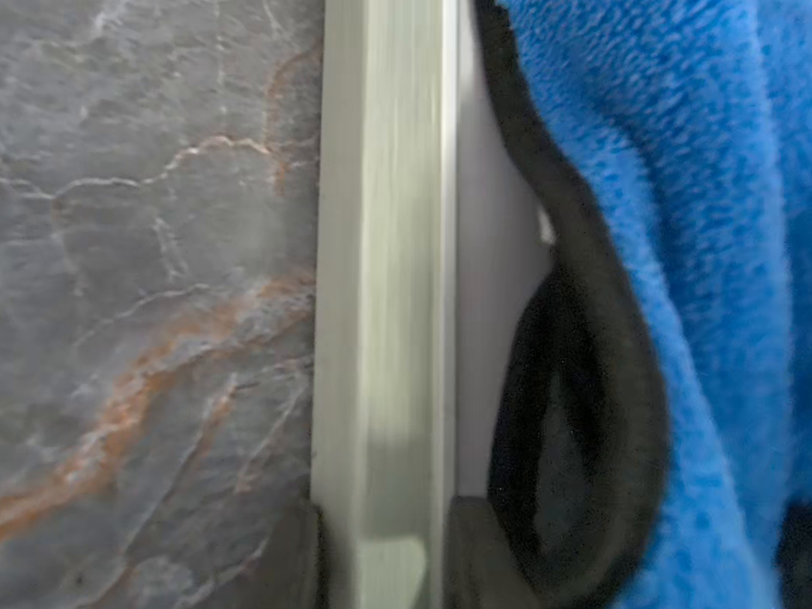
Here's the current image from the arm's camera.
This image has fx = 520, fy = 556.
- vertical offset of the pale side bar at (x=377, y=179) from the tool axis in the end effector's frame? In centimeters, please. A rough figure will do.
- 6 cm up
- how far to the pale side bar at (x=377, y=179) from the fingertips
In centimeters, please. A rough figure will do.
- 6 cm
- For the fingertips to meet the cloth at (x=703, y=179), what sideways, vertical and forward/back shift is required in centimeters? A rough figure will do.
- 6 cm right, 6 cm up, 2 cm forward
